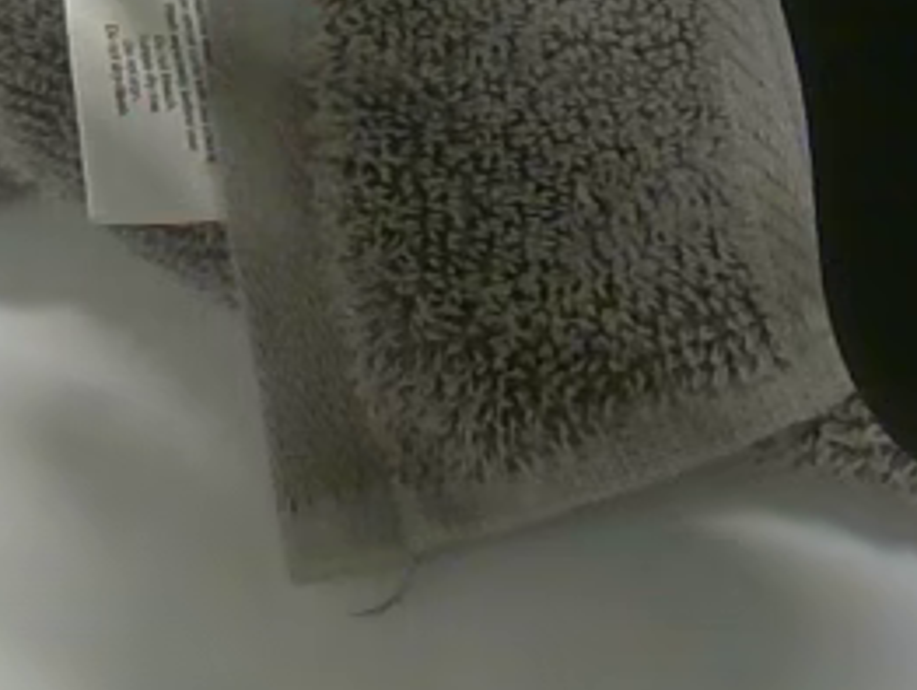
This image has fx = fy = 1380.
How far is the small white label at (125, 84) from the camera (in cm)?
19.7
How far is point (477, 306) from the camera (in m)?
0.166
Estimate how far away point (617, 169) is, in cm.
16.9
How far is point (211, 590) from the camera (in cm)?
17.8
